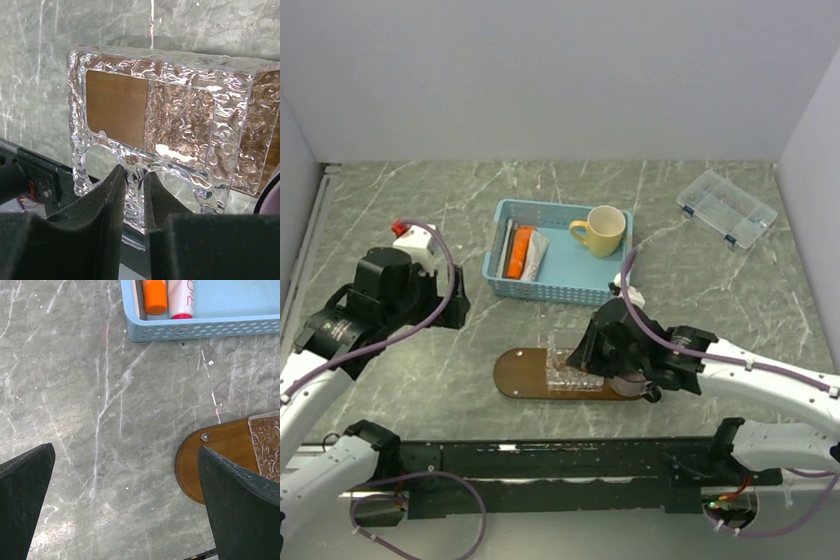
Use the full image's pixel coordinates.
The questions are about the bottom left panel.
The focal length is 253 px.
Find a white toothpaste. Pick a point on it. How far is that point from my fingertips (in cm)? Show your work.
Where the fingertips would meet: at (124, 451), depth ≈ 14.9 cm
White toothpaste: at (181, 294), depth ≈ 31.5 cm
Forward = object depth - fingertip depth = 31.5 - 14.9 = 16.6 cm
Right of the fingertips ≈ 6.5 cm
Down from the fingertips ≈ -17.7 cm
Distance = sqrt(forward^2 + right^2 + down^2) = sqrt(16.6^2 + 6.5^2 + (-17.7)^2) = 25.1 cm
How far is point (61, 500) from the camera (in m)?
0.32
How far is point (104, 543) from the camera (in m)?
0.33
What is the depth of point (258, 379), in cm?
36.7
